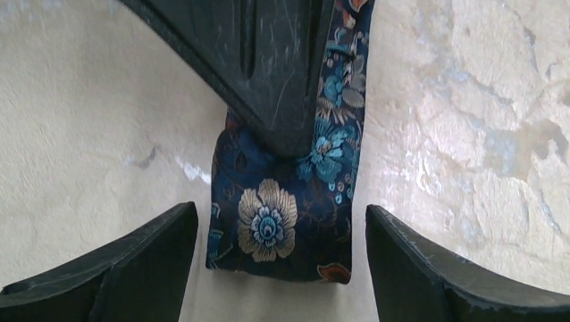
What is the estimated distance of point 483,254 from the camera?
0.179 meters

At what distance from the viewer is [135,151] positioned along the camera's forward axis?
17.2 cm

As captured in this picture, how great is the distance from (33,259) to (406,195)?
6.40 inches

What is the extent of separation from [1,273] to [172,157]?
8.1 cm

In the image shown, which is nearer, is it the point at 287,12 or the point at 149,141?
the point at 287,12

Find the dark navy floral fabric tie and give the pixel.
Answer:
[281, 220]

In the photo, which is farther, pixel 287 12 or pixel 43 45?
pixel 43 45

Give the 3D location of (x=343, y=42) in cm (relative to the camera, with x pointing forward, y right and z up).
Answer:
(15.5, 2.4, 4.8)

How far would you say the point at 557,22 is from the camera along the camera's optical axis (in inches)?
8.14

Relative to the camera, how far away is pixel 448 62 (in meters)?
0.195

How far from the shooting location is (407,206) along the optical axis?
0.179m

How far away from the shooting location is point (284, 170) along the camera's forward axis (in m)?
0.141

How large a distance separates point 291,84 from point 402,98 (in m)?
0.088

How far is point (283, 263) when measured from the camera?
0.143m

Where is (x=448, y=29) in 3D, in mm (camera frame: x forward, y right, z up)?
(199, 87, 70)

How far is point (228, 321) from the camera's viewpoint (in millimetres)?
163

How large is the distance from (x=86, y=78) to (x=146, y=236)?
0.336ft

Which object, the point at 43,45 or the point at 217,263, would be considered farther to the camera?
the point at 43,45
